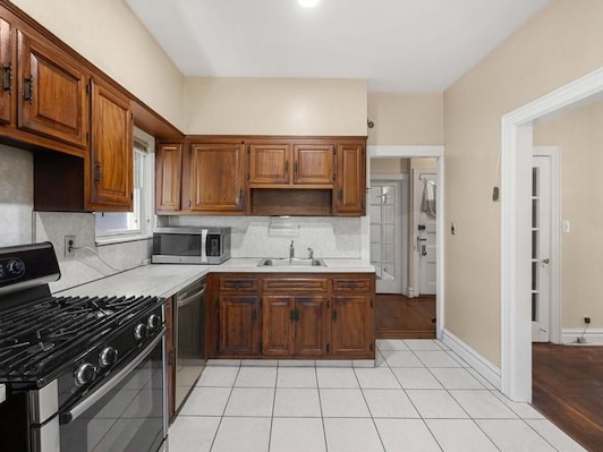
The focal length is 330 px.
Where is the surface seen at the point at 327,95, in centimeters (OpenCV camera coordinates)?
(26, -135, 334)

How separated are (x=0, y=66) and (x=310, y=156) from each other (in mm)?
2443

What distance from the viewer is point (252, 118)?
333cm

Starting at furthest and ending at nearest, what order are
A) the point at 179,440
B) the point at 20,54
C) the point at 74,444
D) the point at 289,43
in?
the point at 289,43 > the point at 179,440 > the point at 20,54 > the point at 74,444

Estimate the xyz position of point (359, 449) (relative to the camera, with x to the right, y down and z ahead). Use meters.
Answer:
(0.35, 1.33, 1.98)

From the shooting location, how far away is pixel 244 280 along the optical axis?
118 inches

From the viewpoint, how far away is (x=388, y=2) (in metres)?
2.14

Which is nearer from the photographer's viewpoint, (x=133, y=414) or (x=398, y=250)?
(x=133, y=414)

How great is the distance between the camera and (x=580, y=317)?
3642mm

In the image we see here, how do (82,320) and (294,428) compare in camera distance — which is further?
(294,428)

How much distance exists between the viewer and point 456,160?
343cm

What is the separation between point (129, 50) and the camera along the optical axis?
217 centimetres

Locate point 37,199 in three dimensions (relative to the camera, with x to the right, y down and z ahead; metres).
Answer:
(-1.42, -0.14, 1.73)

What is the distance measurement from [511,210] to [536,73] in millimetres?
973

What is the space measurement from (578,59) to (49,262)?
3.22 metres

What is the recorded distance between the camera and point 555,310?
3633mm

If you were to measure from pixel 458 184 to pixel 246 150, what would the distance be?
220cm

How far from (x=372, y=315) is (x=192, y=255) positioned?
1782 millimetres

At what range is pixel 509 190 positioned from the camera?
2.54 meters

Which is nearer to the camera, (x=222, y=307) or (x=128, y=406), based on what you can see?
(x=128, y=406)

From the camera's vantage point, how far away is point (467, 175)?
10.5ft

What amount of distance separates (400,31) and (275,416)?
9.74ft

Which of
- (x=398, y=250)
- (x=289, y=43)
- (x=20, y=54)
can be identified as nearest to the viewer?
(x=20, y=54)
